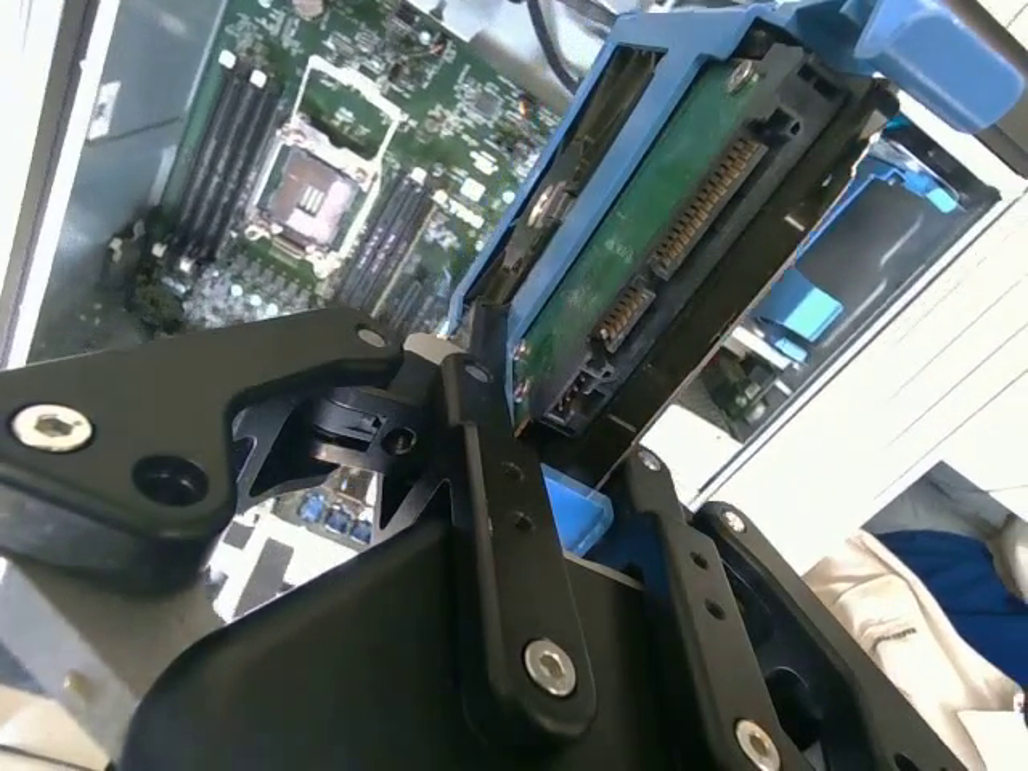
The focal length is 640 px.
How wide do my fingers need to spread to hold the square silver processor chip? Use a full sentence. The square silver processor chip is roughly 4.9 cm across.
Say the depth of the square silver processor chip. Use a full sentence. The camera's distance to the square silver processor chip comes out to 46.4 cm.
